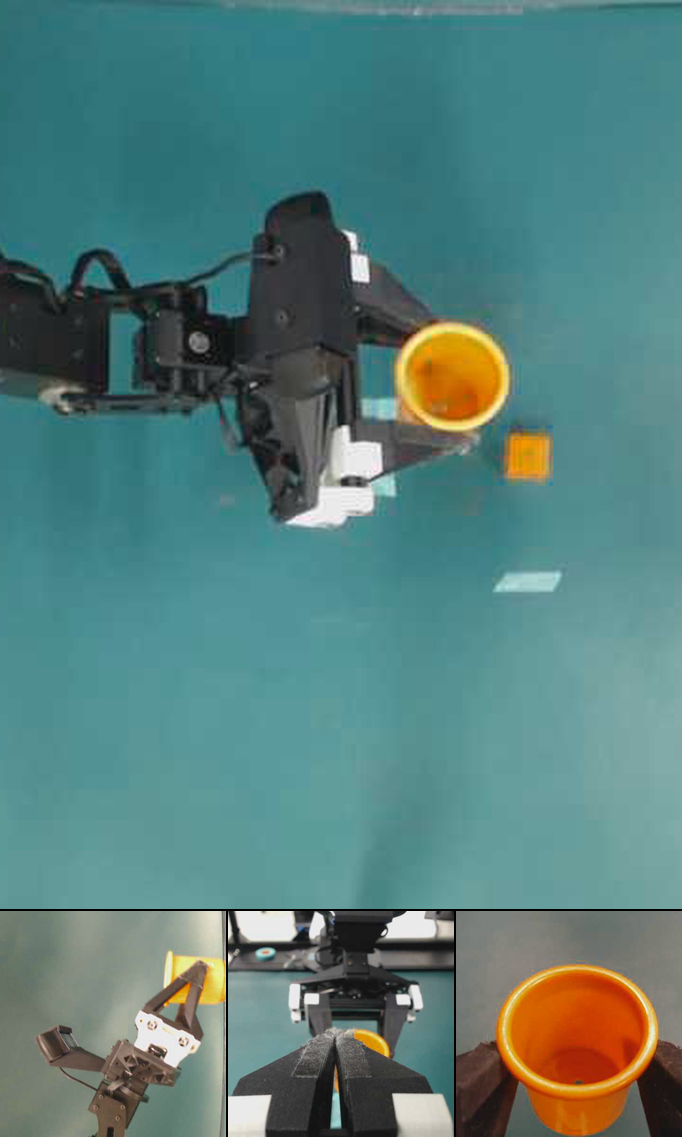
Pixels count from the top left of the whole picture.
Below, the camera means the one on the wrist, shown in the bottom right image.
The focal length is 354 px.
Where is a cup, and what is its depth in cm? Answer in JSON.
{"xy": [577, 1041], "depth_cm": 16.2}
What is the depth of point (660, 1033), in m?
0.303
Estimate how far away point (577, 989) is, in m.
0.144
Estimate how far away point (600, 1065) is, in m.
0.165
